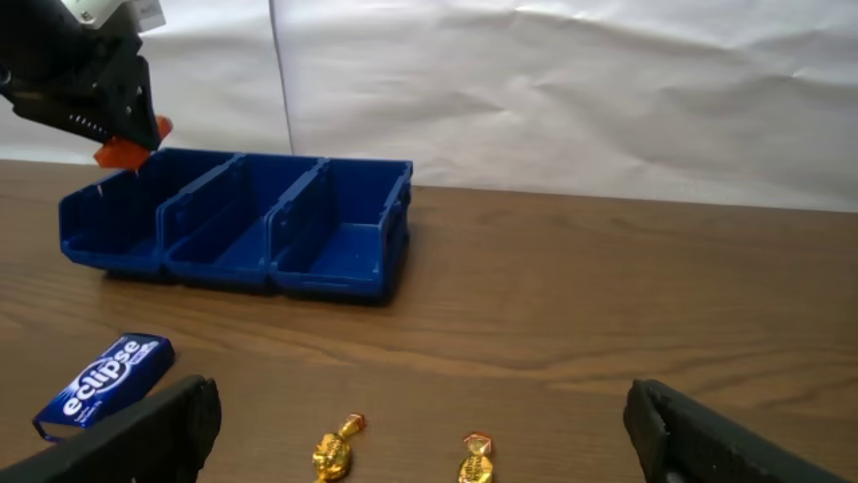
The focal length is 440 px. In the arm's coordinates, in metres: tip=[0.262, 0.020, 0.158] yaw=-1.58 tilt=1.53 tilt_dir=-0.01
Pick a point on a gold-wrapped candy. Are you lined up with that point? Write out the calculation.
Gold-wrapped candy: pixel (331, 455)
Going straight down, the gripper lands: below the picture
Offset right in the picture ≈ -0.057 m
Offset up in the picture ≈ 0.085 m
Picture right, in the arm's axes = (cos(yaw), sin(yaw)) = (cos(-1.58), sin(-1.58)) = (-0.009, -1.000)
Picture up, in the arm's axes = (-sin(yaw), cos(yaw)) = (1.000, -0.009)
Move = offset right × picture right + offset up × picture up = -0.057 × (-0.009, -1.000) + 0.085 × (1.000, -0.009) = (0.086, 0.056) m
Target = tip + move = (0.262, 0.020) + (0.086, 0.056) = (0.348, 0.076) m
Length of the move = √(0.086² + 0.056²) = 0.103 m
Lined up (within 0.02 m)? 0.103 ≥ 0.02, so no
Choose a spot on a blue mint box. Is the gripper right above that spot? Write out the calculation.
Blue mint box: pixel (111, 384)
Going straight down, the gripper lands: below the picture
Offset right in the picture ≈ -0.206 m
Offset up in the picture ≈ 0.122 m
Picture right, in the arm's axes = (cos(yaw), sin(yaw)) = (cos(-1.58), sin(-1.58)) = (-0.009, -1.000)
Picture up, in the arm's axes = (-sin(yaw), cos(yaw)) = (1.000, -0.009)
Move = offset right × picture right + offset up × picture up = -0.206 × (-0.009, -1.000) + 0.122 × (1.000, -0.009) = (0.124, 0.205) m
Target = tip + move = (0.262, 0.020) + (0.124, 0.205) = (0.386, 0.225) m
Length of the move = √(0.124² + 0.205²) = 0.240 m
Lined up (within 0.02 m)? 0.240 ≥ 0.02, so no
